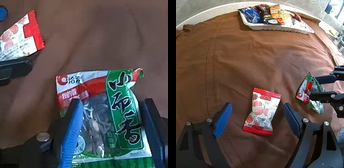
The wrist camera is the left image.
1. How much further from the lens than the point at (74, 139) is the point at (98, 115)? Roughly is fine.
2 cm
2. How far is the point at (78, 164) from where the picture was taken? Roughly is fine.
12 cm
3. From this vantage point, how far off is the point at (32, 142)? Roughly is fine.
8 cm
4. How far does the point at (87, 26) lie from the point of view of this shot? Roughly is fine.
15 cm
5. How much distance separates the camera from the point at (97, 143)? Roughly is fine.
12 cm
